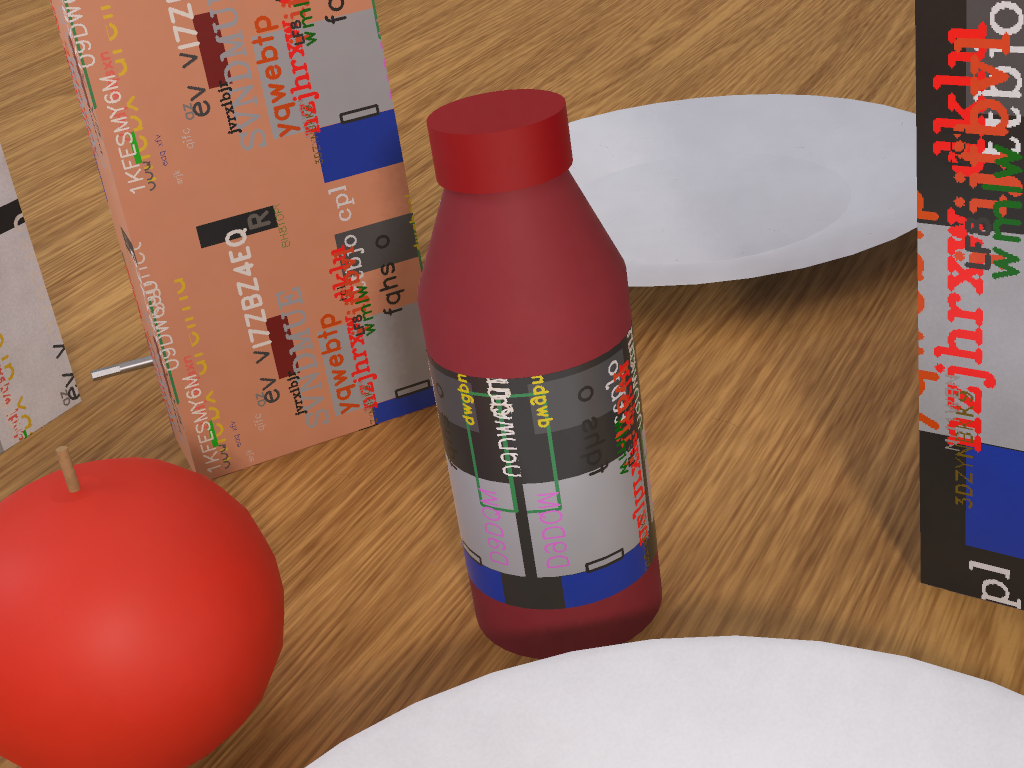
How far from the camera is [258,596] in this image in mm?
311

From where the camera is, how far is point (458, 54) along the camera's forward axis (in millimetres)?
867

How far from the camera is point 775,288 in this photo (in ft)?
1.678

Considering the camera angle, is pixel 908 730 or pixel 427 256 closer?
pixel 908 730

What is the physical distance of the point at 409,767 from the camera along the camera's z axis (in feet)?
0.949

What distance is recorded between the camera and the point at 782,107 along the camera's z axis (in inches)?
25.48

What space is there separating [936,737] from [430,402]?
8.91 inches

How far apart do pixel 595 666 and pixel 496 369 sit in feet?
0.218

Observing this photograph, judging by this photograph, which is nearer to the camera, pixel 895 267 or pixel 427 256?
pixel 427 256

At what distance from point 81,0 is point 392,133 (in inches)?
3.77

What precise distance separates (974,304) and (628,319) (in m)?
0.074

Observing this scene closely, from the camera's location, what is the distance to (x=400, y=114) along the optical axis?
2.530 ft

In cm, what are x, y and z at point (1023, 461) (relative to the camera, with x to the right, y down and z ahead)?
(11.3, 1.7, 31.7)

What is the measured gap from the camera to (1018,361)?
307mm

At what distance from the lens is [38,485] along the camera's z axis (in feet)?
1.033

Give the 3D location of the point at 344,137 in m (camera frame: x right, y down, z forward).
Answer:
(-0.049, -0.072, 0.421)

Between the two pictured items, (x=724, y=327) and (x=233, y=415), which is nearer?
(x=233, y=415)
